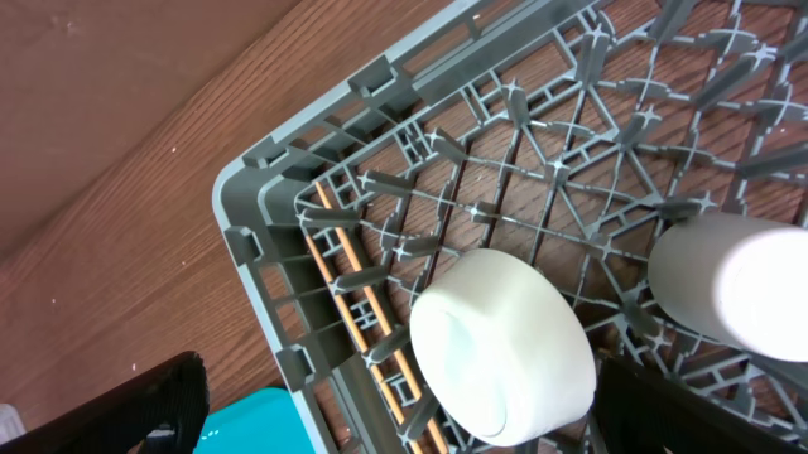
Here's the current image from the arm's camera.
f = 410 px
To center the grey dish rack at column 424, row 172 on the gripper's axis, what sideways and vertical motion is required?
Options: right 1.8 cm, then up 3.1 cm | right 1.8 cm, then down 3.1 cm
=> right 1.8 cm, then down 3.1 cm
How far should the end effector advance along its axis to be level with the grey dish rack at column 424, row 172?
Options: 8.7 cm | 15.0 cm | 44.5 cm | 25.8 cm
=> 25.8 cm
